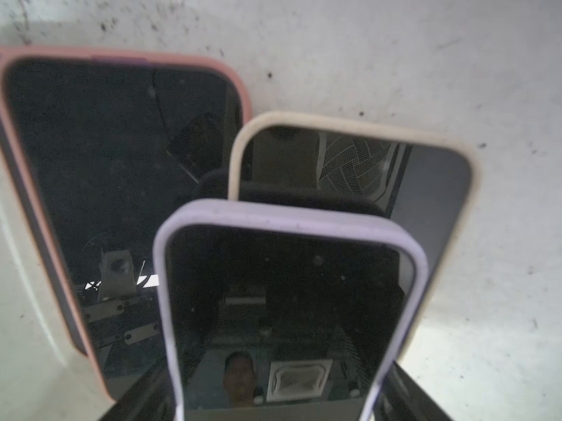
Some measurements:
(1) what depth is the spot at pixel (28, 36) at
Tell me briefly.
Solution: Somewhere near 0.08 metres.
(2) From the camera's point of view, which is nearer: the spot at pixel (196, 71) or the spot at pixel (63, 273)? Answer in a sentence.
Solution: The spot at pixel (196, 71) is nearer.
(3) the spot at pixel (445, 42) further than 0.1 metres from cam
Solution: No
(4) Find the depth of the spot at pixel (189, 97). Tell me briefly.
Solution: Depth: 0.08 metres.
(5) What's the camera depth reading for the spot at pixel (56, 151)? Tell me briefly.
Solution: Roughly 0.08 metres from the viewpoint.
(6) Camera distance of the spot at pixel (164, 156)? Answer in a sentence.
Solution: The camera is 0.08 metres from the spot at pixel (164, 156).
